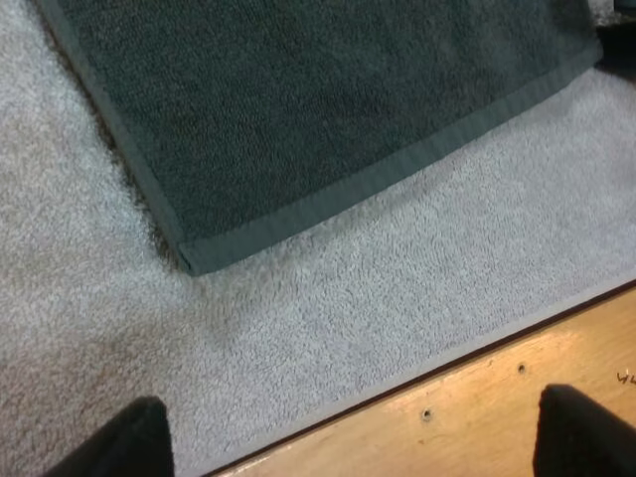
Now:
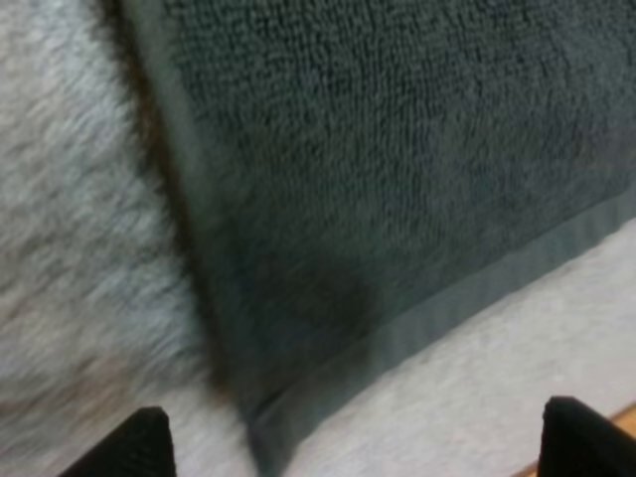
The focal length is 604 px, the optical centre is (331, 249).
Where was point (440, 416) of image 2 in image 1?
[348, 290]
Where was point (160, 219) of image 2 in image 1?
[113, 156]
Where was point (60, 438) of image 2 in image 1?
[84, 266]
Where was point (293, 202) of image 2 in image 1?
[183, 145]
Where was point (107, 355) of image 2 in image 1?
[101, 223]
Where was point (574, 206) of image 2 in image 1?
[401, 142]
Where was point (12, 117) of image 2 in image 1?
[40, 115]
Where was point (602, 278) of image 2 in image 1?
[462, 194]
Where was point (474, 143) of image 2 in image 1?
[294, 108]
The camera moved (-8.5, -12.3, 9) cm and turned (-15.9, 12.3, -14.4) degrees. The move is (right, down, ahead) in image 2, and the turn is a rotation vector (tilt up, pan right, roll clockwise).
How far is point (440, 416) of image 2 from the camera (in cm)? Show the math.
Same point in image 1: (348, 290)
Lens distortion: small
With the camera's turn undone = (348, 290) rotated by (15.9, -12.3, 14.4) degrees = (227, 107)
Parallax in y = 107 - 416 = -309 px
Pixels from centre = 107 - 249 = -142 px
Depth = (focal length * move down - pixels from centre * move ahead) / parallax = (604 * (-12.3) - (-142) * 9) / (-309) = (-7429.2 - (-1278)) / (-309) = -6151.2 / (-309) = 19.9 cm
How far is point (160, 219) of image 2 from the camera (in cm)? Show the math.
Same point in image 1: (113, 156)
Lens distortion: small
With the camera's turn undone = (113, 156) rotated by (15.9, -12.3, 14.4) degrees = (-20, -134)
Parallax in y = -134 - 219 = -353 px
Pixels from centre = -134 - 249 = -383 px
Depth = (focal length * move down - pixels from centre * move ahead) / parallax = (604 * (-12.3) - (-383) * 9) / (-353) = (-7429.2 - (-3447)) / (-353) = -3982.2 / (-353) = 11.3 cm
